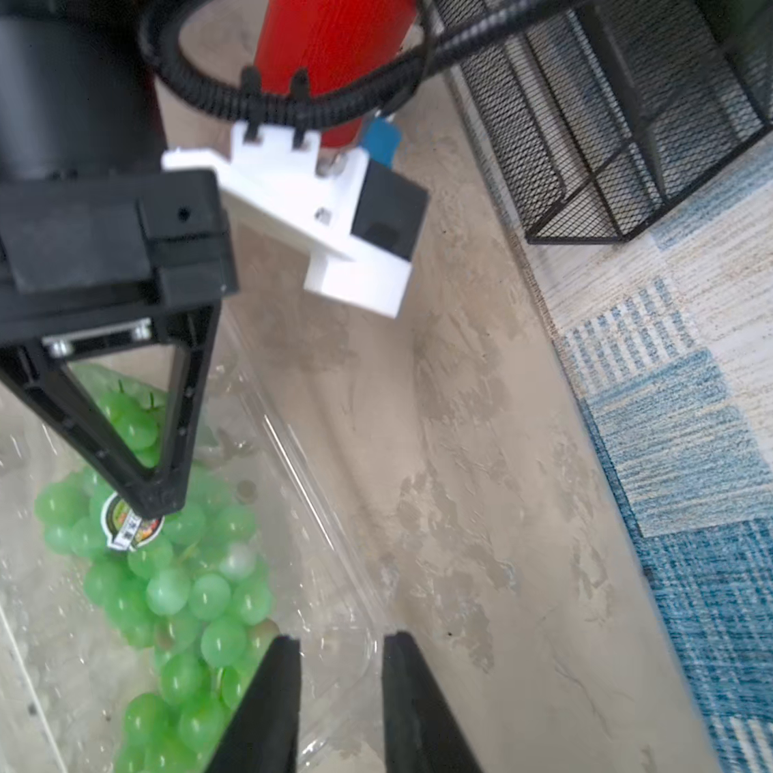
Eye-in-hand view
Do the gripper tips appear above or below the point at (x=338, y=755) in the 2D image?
In the 2D image, the gripper tips are above the point at (x=338, y=755).
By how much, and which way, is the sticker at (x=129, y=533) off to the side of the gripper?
9.8 centimetres to the left or so.
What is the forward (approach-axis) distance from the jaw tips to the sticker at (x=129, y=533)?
Roughly 9.8 centimetres ahead of the tips.
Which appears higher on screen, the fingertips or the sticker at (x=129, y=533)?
In the image, the sticker at (x=129, y=533) appears higher than the fingertips.
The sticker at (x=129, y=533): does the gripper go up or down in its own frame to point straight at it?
Move down.
